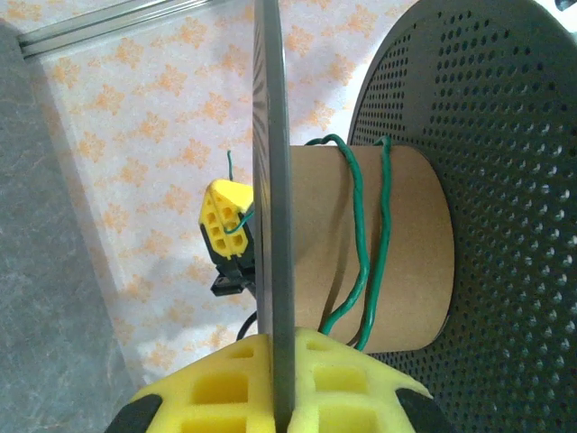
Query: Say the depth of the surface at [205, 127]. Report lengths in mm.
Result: 668 millimetres
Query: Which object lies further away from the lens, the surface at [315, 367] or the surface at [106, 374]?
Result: the surface at [106, 374]
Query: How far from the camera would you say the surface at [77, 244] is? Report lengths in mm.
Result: 592 millimetres
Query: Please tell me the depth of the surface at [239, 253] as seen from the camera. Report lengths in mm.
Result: 299 millimetres
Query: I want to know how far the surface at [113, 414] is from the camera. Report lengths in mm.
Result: 553 millimetres
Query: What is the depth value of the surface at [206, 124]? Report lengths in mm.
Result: 668 millimetres
